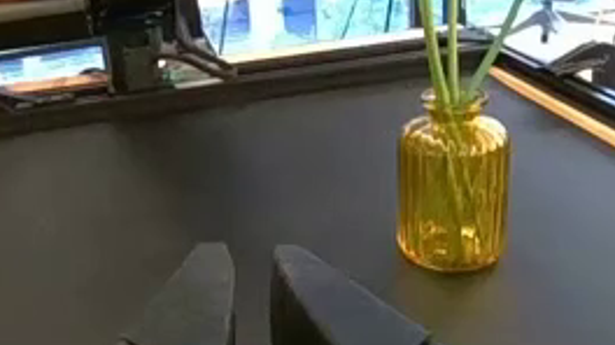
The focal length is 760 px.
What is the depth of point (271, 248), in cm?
47.6
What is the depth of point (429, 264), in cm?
43.1
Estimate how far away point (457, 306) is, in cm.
40.0
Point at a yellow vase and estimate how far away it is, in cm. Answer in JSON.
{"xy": [453, 143], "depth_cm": 40.0}
